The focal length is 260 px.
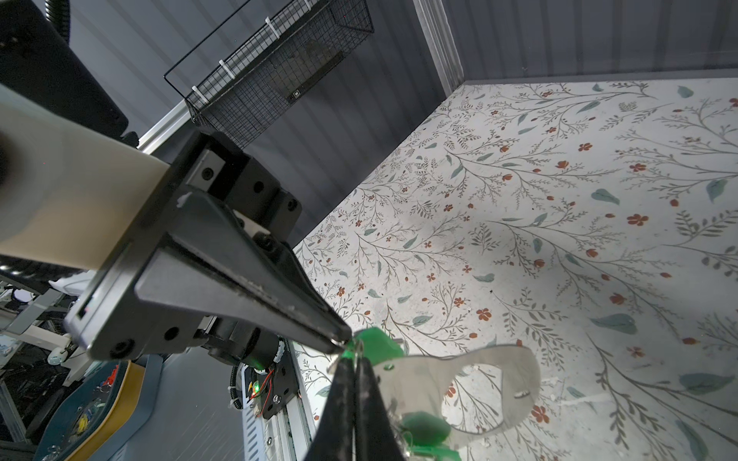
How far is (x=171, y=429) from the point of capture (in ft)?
1.73

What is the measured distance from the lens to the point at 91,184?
9.3 cm

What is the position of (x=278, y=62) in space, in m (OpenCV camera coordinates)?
(-0.167, -0.330, 0.563)

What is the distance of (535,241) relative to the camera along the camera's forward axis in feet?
1.15

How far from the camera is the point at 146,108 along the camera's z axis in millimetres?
515

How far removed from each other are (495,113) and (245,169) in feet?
1.94

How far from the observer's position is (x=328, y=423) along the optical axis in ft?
0.21

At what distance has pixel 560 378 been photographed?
25.6 centimetres

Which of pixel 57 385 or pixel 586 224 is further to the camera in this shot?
pixel 57 385

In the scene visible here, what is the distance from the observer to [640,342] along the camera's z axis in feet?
0.79

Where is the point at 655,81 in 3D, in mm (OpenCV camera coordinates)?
(455, -202, 391)

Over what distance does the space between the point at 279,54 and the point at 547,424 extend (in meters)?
0.70

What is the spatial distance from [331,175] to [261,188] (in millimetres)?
595

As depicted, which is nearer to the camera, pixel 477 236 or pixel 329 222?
pixel 477 236

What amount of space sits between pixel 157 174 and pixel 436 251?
0.39 meters

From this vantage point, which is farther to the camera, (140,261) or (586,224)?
(586,224)

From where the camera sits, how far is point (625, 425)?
217 mm
